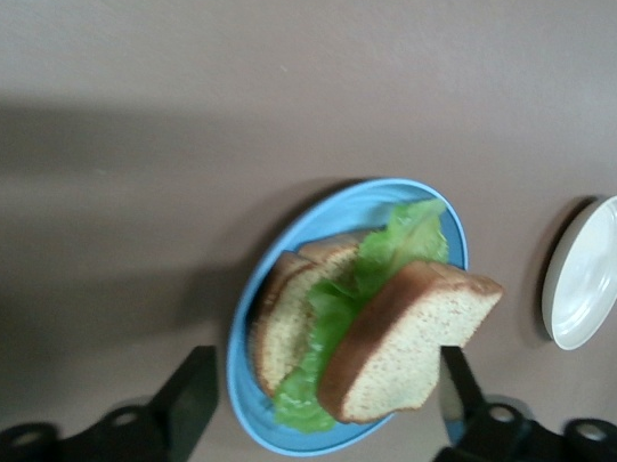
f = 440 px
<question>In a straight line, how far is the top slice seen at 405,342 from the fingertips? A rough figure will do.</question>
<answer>Roughly 7 centimeters.</answer>
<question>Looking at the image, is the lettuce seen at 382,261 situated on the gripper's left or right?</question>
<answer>Right.</answer>
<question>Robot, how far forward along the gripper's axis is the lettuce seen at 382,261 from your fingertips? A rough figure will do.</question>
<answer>Roughly 12 centimeters.</answer>
